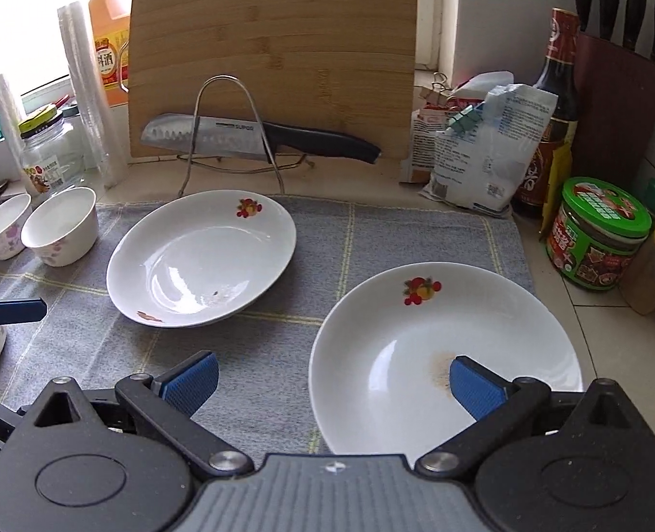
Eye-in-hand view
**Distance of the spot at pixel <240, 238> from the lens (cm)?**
35.6

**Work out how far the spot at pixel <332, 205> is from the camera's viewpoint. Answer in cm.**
39.5

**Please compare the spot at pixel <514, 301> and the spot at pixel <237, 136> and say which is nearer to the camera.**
spot at pixel <514, 301>

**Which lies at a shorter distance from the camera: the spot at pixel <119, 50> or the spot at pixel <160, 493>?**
spot at pixel <160, 493>

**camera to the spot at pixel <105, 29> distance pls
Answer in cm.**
37.4

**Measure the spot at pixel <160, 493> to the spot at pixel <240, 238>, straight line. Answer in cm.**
32.3

